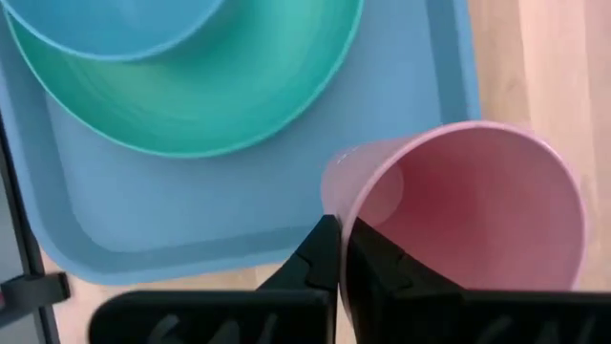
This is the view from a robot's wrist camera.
Prompt: At which pixel can you see the pink cup, and how far away, in millimetres? (Use n/a if it's out of view.)
Response: (x=469, y=206), 135 mm

Prompt: How far into the scene is the surface at (x=286, y=39), counting from the camera? (in millimetres)
Response: It's 234 mm away.

Prompt: What's the range from the camera to the surface at (x=154, y=181)? (in millimetres)
Response: Roughly 250 mm from the viewpoint.

